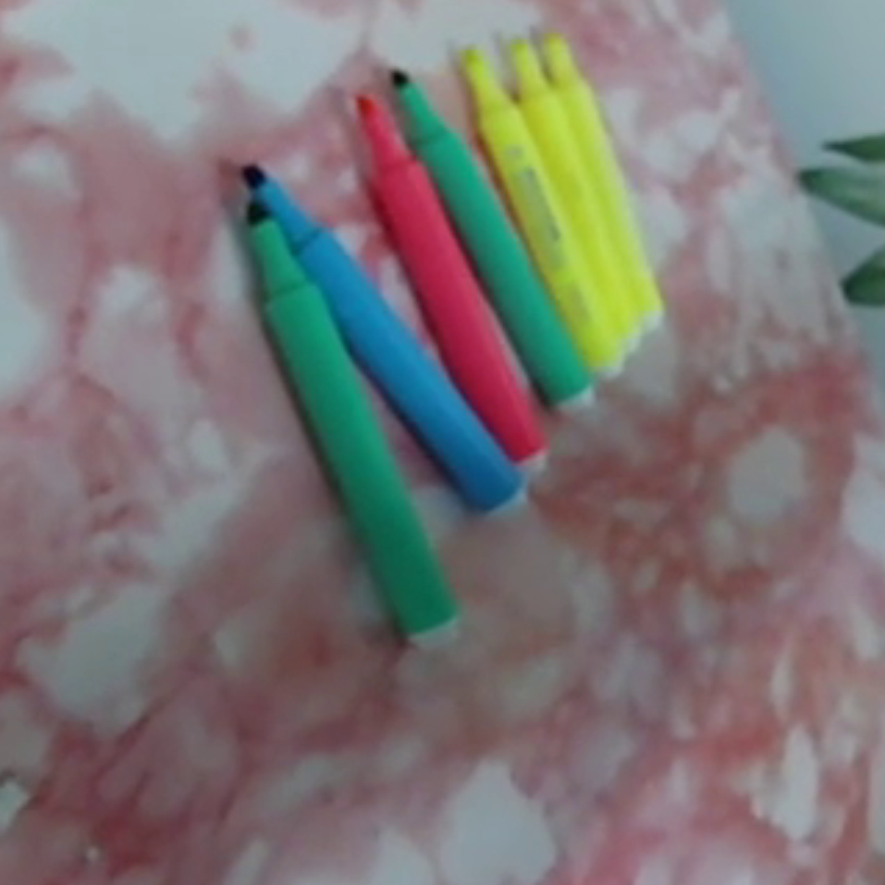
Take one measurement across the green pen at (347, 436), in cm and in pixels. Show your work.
Real size ~ 12.1 cm
Endpoints: (248, 209), (436, 638)
Size in pixels = sqrt((436 - 248)**2 + (638 - 209)**2) = 468 px
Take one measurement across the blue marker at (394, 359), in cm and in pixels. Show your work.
Real size ~ 11.6 cm
Endpoints: (249, 170), (505, 502)
Size in pixels = sqrt((505 - 249)**2 + (502 - 170)**2) = 419 px
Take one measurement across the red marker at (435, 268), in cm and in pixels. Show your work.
Real size ~ 12.0 cm
Endpoints: (355, 97), (526, 464)
Size in pixels = sqrt((526 - 355)**2 + (464 - 97)**2) = 405 px
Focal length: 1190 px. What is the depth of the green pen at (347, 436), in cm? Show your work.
Distance = focal length * real size / size in pixels = 1190 * 12.1 / 468 = 30.8 cm
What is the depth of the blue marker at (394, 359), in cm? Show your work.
Distance = focal length * real size / size in pixels = 1190 * 11.6 / 419 = 32.9 cm
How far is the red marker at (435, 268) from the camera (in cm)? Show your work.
Distance = focal length * real size / size in pixels = 1190 * 12.0 / 405 = 35.3 cm
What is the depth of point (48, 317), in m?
0.245
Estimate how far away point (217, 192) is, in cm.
29.3
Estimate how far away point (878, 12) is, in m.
0.627
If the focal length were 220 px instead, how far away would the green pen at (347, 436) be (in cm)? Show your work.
Distance = focal length * real size / size in pixels = 220 * 12.1 / 468 = 5.7 cm
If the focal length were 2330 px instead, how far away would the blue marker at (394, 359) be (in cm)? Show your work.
Distance = focal length * real size / size in pixels = 2330 * 11.6 / 419 = 64.5 cm
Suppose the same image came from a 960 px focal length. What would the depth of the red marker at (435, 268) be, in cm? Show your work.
Distance = focal length * real size / size in pixels = 960 * 12.0 / 405 = 28.4 cm
